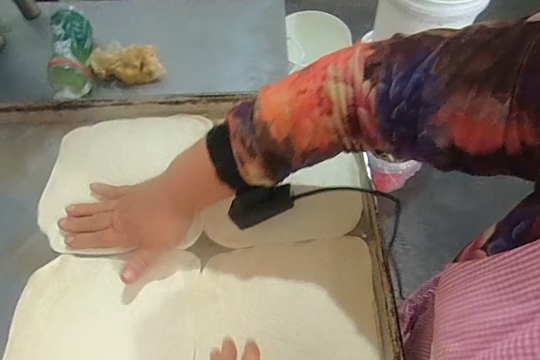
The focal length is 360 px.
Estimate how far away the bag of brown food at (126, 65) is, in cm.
69.0
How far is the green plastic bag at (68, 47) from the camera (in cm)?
66.2
